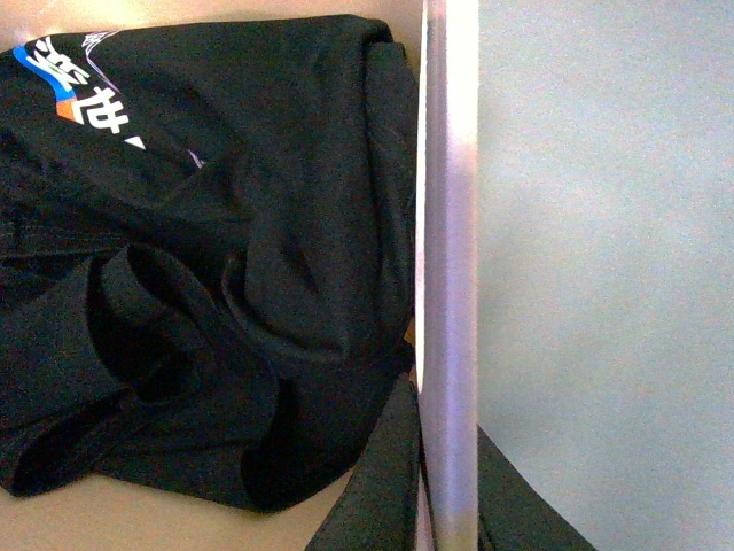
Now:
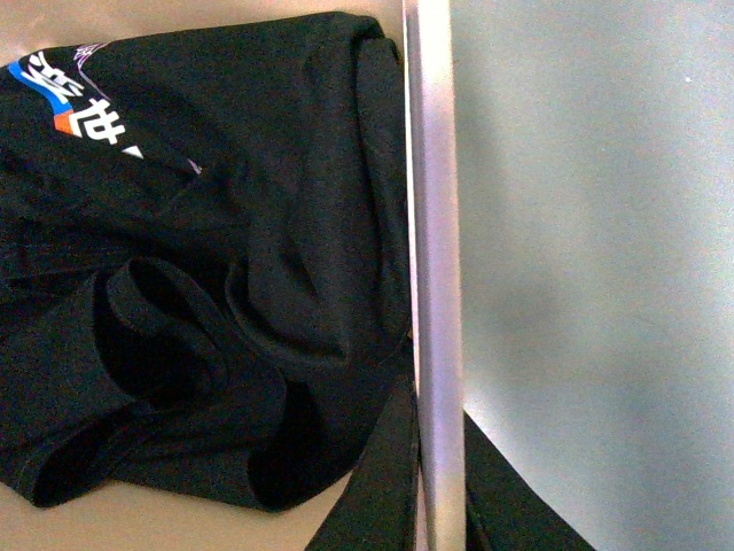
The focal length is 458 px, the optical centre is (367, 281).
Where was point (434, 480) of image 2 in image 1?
on the gripper
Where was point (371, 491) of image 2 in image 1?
on the gripper
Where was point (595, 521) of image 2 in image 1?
hidden
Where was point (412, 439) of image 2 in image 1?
on the gripper
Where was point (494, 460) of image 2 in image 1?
on the gripper
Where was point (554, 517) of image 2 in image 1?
on the gripper
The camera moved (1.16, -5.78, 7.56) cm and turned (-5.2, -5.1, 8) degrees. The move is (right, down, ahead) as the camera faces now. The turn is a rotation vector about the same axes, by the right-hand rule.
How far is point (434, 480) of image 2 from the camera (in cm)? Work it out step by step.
Same point in image 1: it moves with the camera, so can't triangulate
Depth ≈ 7.2 cm
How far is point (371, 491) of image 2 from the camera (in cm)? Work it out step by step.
Same point in image 1: it moves with the camera, so can't triangulate
Depth ≈ 6.7 cm
